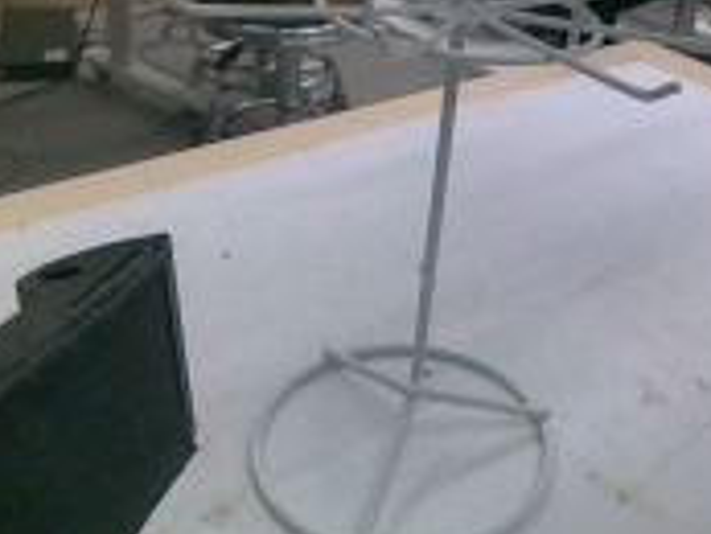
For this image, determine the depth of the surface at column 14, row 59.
233.0 centimeters
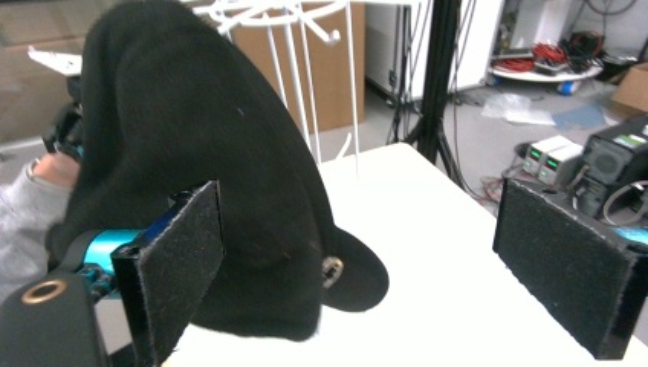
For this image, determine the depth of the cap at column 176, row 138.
16.1 centimeters
